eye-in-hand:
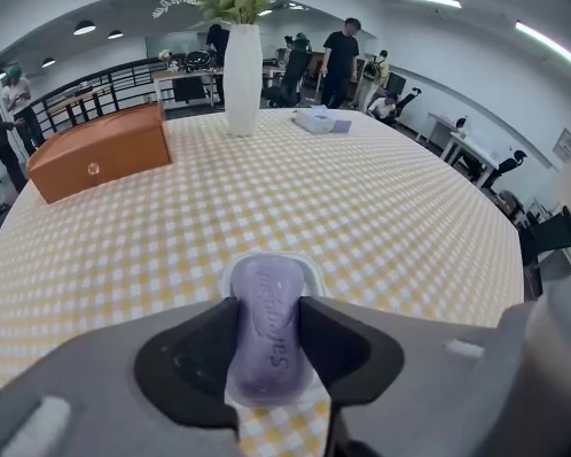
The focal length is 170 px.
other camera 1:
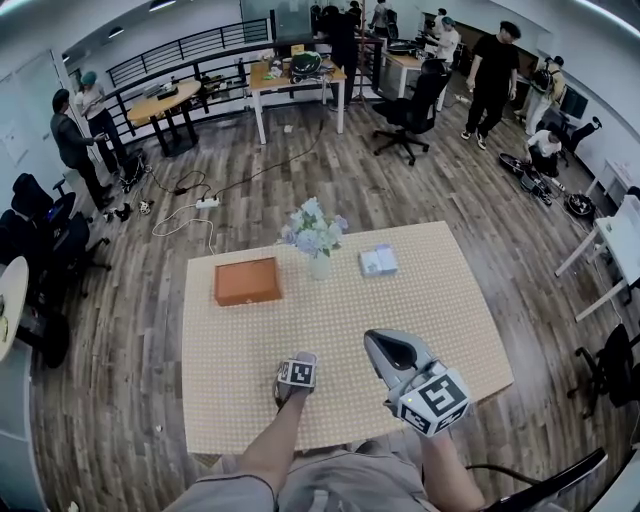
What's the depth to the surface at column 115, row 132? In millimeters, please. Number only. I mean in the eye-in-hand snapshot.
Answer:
164
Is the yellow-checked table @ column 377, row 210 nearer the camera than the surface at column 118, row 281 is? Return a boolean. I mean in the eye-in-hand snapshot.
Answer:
false
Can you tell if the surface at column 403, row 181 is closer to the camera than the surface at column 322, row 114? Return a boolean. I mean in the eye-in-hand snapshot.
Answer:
true
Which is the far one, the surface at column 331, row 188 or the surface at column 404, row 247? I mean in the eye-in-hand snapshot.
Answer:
surface at column 331, row 188
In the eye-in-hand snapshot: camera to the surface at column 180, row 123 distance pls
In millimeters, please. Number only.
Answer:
364
